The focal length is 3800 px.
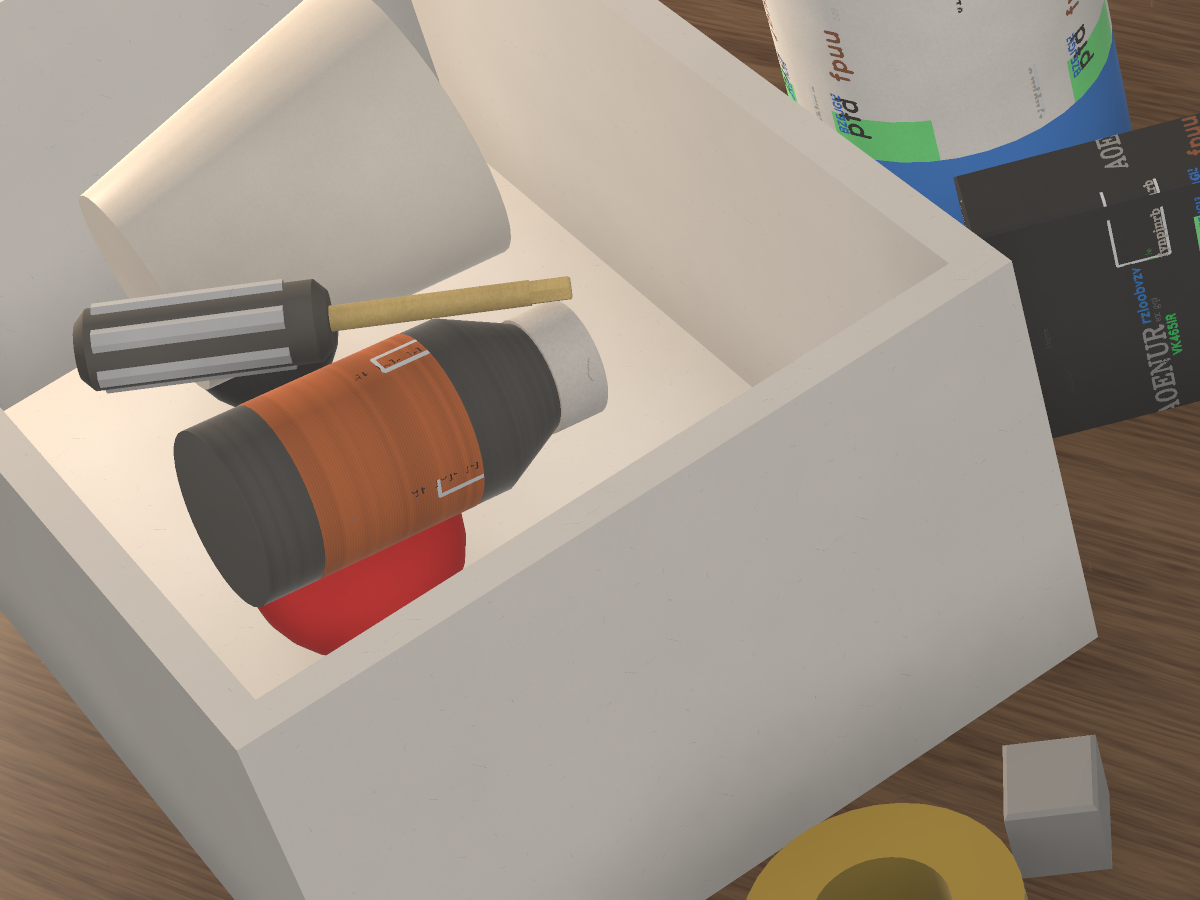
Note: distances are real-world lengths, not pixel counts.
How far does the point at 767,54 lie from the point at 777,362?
166mm

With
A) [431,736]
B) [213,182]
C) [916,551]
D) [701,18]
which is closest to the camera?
[431,736]

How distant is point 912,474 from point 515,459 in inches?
4.15

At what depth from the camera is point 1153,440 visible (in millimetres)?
950

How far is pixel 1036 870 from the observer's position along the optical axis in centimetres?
85.4

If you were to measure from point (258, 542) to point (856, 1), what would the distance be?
0.21 m

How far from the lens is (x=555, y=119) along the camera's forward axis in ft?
3.34

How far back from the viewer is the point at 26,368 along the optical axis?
1065 mm

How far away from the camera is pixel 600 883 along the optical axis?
33.64 inches

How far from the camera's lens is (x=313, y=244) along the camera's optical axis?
95.2 cm

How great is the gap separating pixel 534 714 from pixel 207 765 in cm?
7.3

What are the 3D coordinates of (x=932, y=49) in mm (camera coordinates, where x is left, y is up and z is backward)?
(-84, 101, -962)

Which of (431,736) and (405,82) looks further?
(405,82)

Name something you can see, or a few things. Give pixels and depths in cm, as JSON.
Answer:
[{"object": "cup", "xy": [305, 172], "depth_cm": 94.9}, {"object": "bottle", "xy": [382, 445], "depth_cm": 88.0}]

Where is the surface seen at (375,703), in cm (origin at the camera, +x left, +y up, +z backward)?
(4.7, -5.3, -79.0)

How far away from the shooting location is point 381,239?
0.96 metres

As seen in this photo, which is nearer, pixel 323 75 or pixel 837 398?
pixel 837 398

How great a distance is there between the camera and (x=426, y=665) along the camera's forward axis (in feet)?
2.60
